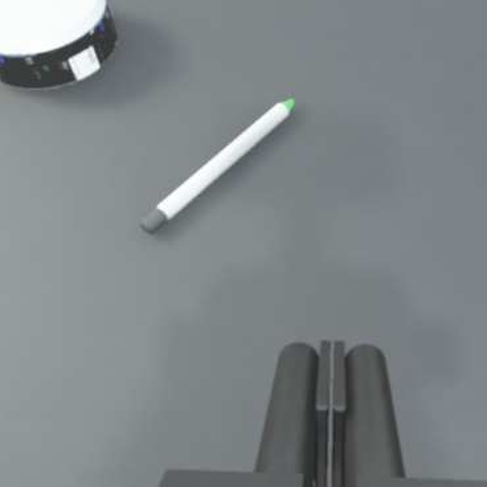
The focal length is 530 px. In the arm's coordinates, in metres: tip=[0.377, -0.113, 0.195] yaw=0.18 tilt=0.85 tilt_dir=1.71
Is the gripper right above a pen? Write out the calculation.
Pen: at (215, 168)
Spot straight below the gripper: (313, 469)
Offset right in the image ≈ -0.061 m
Offset up in the image ≈ 0.148 m
Image right, in the arm's axes = (cos(yaw), sin(yaw)) = (cos(0.18), sin(0.18)) = (0.984, 0.179)
Image up, in the arm's axes = (-sin(yaw), cos(yaw)) = (-0.179, 0.984)
Move = offset right × image right + offset up × image up = -0.061 × (0.984, 0.179) + 0.148 × (-0.179, 0.984) = (-0.087, 0.135) m
Target = tip + move = (0.377, -0.113) + (-0.087, 0.135) = (0.290, 0.022) m
Length of the move = √((-0.087)² + 0.135²) = 0.161 m
Lined up (within 0.02 m)? 0.161 ≥ 0.02, so no
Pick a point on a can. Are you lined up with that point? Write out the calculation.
Can: at (39, 27)
Spot straight below the gripper: (313, 469)
Offset right in the image ≈ -0.172 m
Offset up in the image ≈ 0.224 m
Image right, in the arm's axes = (cos(yaw), sin(yaw)) = (cos(0.18), sin(0.18)) = (0.984, 0.179)
Image up, in the arm's axes = (-sin(yaw), cos(yaw)) = (-0.179, 0.984)
Move = offset right × image right + offset up × image up = -0.172 × (0.984, 0.179) + 0.224 × (-0.179, 0.984) = (-0.209, 0.190) m
Target = tip + move = (0.377, -0.113) + (-0.209, 0.190) = (0.168, 0.077) m
Length of the move = √((-0.209)² + 0.190²) = 0.282 m
Lined up (within 0.02 m)? 0.282 ≥ 0.02, so no
